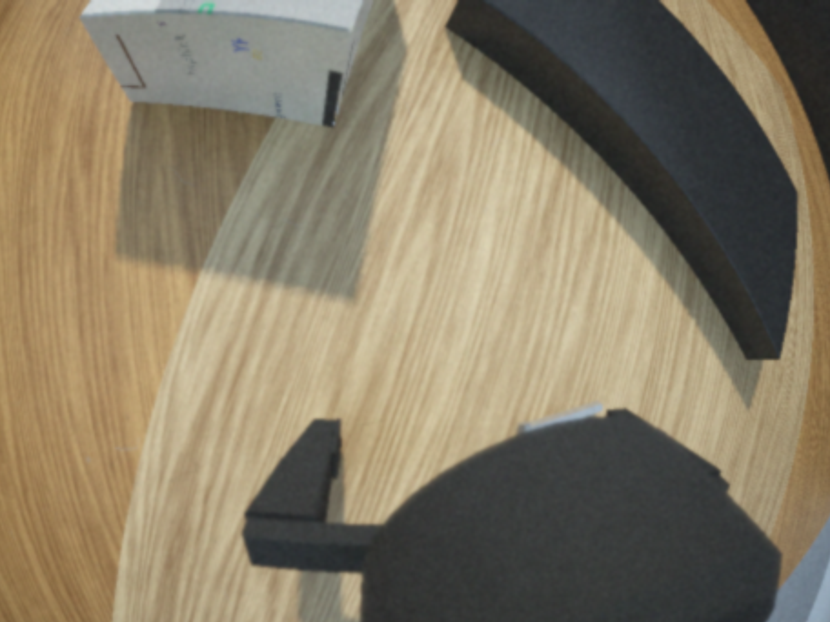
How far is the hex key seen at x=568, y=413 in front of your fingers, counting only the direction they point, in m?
approximately 0.019 m

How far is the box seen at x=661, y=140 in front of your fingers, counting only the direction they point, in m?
approximately 0.046 m

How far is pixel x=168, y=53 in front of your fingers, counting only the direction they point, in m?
approximately 0.009 m

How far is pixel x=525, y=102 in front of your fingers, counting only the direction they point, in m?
approximately 0.069 m

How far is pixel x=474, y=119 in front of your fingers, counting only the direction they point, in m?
approximately 0.059 m

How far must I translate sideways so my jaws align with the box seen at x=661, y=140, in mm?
92 mm to the right

